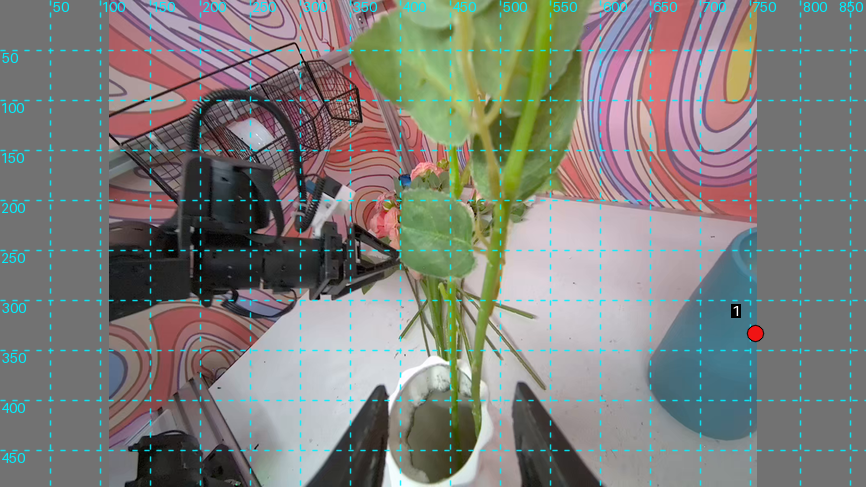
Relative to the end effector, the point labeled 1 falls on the right.
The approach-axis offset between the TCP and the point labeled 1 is 9.1 centimetres.
